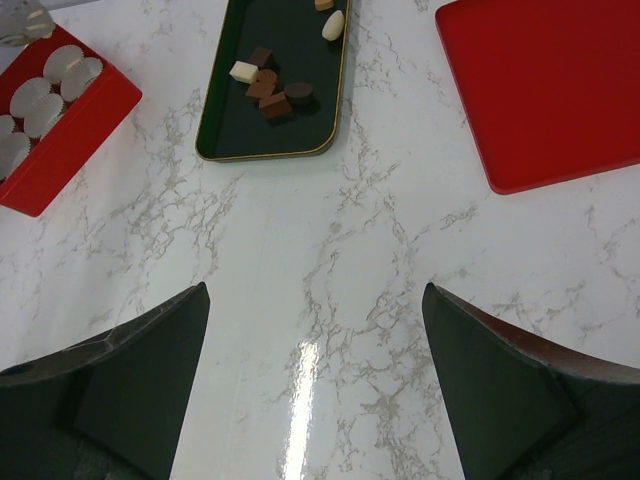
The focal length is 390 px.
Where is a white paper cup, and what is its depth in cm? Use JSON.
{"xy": [50, 105], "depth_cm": 59.3}
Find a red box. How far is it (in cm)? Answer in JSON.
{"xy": [94, 115], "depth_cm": 54.3}
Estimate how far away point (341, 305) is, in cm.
38.5
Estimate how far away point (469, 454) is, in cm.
10.6
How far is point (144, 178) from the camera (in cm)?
52.4
